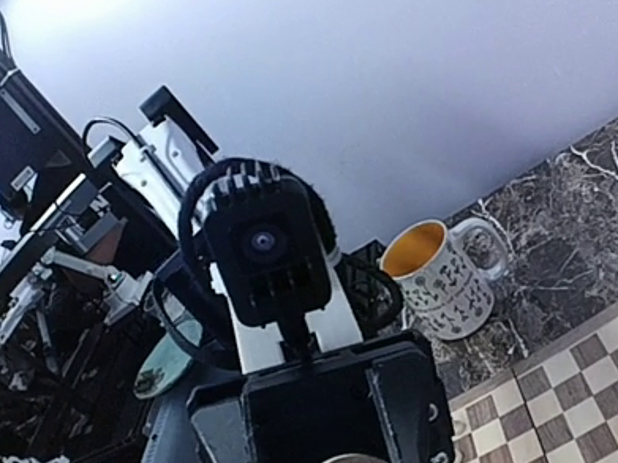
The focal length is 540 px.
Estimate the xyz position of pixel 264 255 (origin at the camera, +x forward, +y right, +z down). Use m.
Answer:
(0.180, -0.015, 0.008)

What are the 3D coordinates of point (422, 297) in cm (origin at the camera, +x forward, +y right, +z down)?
(56.7, 12.1, 7.1)

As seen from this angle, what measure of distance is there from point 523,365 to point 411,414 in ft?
1.214

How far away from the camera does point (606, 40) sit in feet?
2.260

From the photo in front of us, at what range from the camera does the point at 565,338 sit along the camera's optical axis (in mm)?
470

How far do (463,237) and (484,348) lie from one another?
0.143 metres

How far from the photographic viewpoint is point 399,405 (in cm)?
16.6

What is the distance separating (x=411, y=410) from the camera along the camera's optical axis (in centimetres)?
16.4

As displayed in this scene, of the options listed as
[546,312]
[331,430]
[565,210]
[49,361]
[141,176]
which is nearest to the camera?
[331,430]

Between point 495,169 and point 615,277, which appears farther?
point 495,169

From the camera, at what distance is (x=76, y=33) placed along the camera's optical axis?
75.0 centimetres

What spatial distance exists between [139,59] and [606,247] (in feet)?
2.261

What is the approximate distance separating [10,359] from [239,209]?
3.679 m

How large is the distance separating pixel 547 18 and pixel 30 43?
79.1 centimetres

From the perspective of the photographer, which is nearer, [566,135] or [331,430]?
[331,430]

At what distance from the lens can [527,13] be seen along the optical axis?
685mm

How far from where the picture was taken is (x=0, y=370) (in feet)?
10.245

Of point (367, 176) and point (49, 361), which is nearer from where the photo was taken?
point (367, 176)

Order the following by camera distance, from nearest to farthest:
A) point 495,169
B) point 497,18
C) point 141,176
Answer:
point 141,176
point 497,18
point 495,169

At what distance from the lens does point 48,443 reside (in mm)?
2962

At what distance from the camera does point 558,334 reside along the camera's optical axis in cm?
50.8

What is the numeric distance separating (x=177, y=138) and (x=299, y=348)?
0.267 m

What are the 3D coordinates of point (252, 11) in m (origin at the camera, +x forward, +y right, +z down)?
(0.721, -0.084, -0.309)
